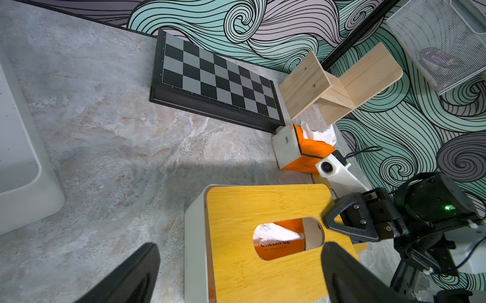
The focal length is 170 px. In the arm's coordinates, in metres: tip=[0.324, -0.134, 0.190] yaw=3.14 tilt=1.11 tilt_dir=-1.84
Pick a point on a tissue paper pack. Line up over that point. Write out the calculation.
Tissue paper pack: pixel (278, 242)
Where the gripper would land: (175, 263)
Offset right in the image ≈ 0.112 m
Offset up in the image ≈ 0.022 m
Image right, in the arm's axes = (cos(yaw), sin(yaw)) = (cos(3.14), sin(3.14)) = (-1.000, 0.002)
Image up, in the arm's axes = (-sin(yaw), cos(yaw)) = (-0.002, -1.000)
Move = offset right * image right + offset up * image up = 0.112 * (-1.000, 0.002) + 0.022 * (-0.002, -1.000) = (-0.112, -0.022) m
Goal = tip + move = (0.324, -0.134) + (-0.112, -0.022) = (0.212, -0.156) m
Distance to move = sqrt((-0.112)^2 + (-0.022)^2) = 0.114 m
Lined up to begin with (within 0.02 m)? 0.114 >= 0.02, so no
